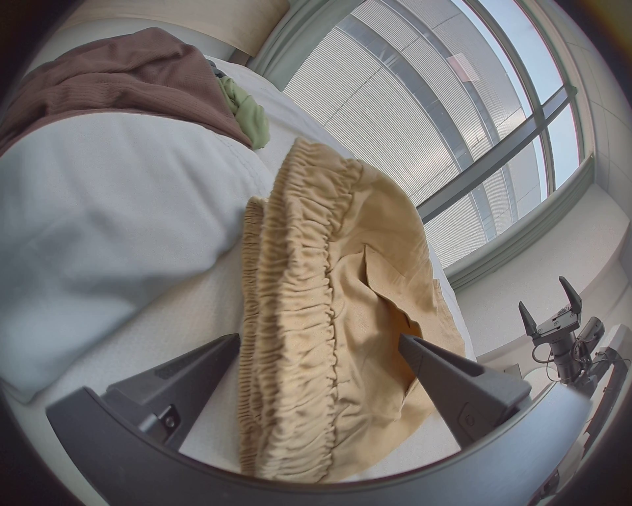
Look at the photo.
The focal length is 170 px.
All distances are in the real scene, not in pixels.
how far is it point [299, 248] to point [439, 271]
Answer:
106.0cm
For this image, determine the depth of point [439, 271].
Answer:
84.5cm
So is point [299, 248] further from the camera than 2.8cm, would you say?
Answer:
yes
